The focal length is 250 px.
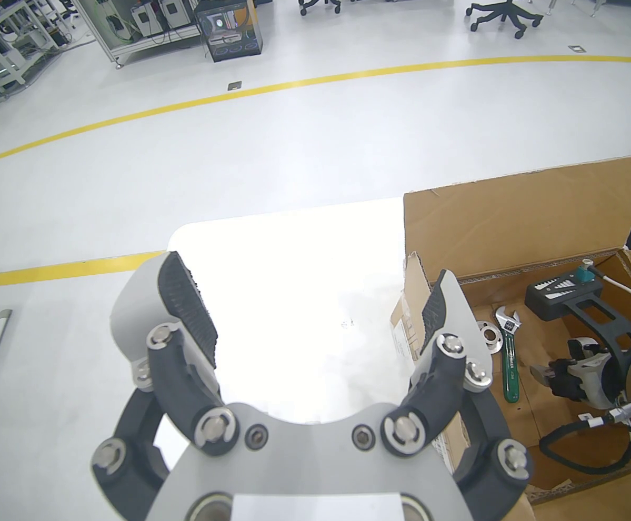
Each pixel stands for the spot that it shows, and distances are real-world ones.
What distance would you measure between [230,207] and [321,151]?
2.168ft

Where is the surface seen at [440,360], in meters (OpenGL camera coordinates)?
(0.040, -0.032, -0.079)

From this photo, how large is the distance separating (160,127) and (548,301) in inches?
93.78

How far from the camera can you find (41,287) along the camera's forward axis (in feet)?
4.292

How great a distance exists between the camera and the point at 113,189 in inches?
62.62

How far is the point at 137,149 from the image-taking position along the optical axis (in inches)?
68.99

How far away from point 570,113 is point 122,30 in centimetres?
386.2

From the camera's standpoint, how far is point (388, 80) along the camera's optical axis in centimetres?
185.3

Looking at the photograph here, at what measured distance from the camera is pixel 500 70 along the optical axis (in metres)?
1.826

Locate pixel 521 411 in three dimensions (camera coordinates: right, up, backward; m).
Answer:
(0.323, -0.237, -0.373)

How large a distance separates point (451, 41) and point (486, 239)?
9.101 feet

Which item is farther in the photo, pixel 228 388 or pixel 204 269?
pixel 204 269

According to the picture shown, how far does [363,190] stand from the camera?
138.3 centimetres

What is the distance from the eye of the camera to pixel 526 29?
212.9 centimetres

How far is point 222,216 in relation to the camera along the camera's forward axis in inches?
55.02

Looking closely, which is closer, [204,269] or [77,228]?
[204,269]

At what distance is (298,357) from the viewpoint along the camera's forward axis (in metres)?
0.450

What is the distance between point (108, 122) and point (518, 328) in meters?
2.882

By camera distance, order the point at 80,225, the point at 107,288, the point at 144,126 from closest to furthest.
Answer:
the point at 107,288, the point at 80,225, the point at 144,126

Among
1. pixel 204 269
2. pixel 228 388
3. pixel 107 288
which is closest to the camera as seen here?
pixel 228 388

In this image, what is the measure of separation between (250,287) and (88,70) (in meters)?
3.779

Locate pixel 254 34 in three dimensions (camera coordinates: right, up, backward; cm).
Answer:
(-53.8, 198.5, -211.0)

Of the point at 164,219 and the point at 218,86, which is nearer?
the point at 164,219
